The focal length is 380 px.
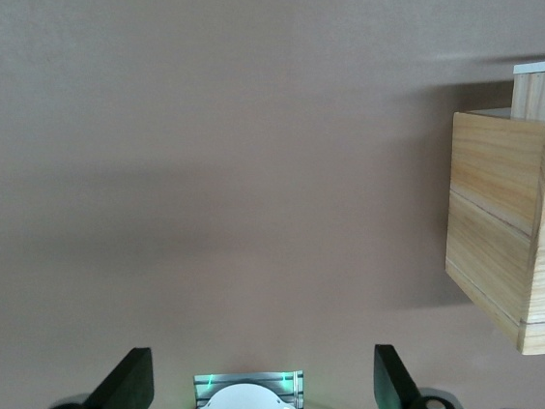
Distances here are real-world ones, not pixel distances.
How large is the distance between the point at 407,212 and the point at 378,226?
49 millimetres

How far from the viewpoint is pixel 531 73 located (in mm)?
378

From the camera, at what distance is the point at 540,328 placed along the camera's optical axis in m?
0.393

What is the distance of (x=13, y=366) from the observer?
0.647 metres

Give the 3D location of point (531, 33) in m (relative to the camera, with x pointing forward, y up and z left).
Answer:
(0.494, 0.233, -0.353)

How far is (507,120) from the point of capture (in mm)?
402

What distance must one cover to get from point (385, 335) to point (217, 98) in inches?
18.61

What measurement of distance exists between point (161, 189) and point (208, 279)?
161mm

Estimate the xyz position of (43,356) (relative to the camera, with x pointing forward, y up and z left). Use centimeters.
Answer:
(64.1, -25.7, 38.6)

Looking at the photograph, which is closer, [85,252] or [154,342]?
[85,252]

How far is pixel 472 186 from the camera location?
494 mm

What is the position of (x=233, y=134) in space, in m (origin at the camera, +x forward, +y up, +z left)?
(0.532, 0.098, 0.054)

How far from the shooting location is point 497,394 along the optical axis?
0.675 metres

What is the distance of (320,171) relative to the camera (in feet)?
1.798

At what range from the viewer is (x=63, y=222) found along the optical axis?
1.869 ft

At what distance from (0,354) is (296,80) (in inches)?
25.83

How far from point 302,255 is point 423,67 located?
324 millimetres

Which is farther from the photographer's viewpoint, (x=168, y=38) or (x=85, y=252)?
(x=85, y=252)

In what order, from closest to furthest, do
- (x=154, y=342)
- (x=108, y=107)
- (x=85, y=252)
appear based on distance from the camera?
(x=108, y=107) < (x=85, y=252) < (x=154, y=342)

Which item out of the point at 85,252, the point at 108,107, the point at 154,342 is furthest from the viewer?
the point at 154,342

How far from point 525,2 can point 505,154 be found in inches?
9.18

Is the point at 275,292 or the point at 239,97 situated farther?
the point at 275,292

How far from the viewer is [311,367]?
653 mm
